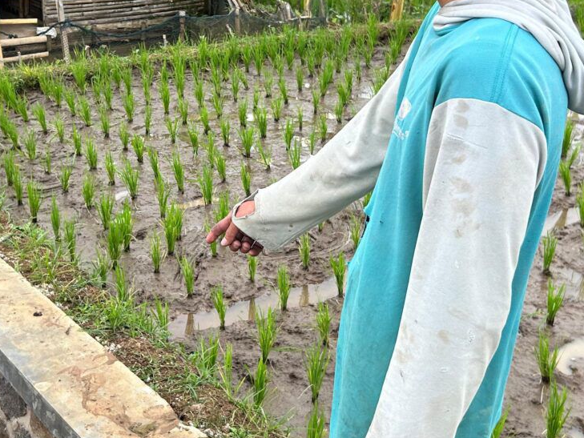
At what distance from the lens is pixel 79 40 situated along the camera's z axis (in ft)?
31.3

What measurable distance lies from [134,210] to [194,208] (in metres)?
0.30

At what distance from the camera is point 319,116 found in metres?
5.71

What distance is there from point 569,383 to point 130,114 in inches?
136

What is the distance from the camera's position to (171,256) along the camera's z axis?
394 centimetres

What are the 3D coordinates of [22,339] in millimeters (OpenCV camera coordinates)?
(-845, 379, 2719)

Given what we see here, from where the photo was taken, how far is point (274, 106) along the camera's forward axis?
19.1ft

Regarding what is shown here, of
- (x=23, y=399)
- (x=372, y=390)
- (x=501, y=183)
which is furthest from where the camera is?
(x=23, y=399)

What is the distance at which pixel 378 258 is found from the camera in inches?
51.5

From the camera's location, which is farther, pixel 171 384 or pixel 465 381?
pixel 171 384

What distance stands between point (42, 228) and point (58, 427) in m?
1.81

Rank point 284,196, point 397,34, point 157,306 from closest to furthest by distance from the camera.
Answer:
point 284,196 < point 157,306 < point 397,34

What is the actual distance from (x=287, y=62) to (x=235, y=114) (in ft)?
4.31

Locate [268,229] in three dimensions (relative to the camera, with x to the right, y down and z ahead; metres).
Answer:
(-0.05, 0.02, 1.70)

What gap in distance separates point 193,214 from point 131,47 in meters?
5.45

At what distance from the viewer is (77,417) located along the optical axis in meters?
2.32

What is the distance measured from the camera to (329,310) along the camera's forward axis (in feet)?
11.7

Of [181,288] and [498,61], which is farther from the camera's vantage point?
[181,288]

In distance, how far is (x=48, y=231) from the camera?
4.17 m

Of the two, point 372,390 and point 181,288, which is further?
point 181,288

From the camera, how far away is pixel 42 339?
2.72 metres

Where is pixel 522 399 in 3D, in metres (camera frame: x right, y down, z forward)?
(0.75, 0.59, 3.00)

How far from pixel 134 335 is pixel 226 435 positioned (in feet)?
2.20
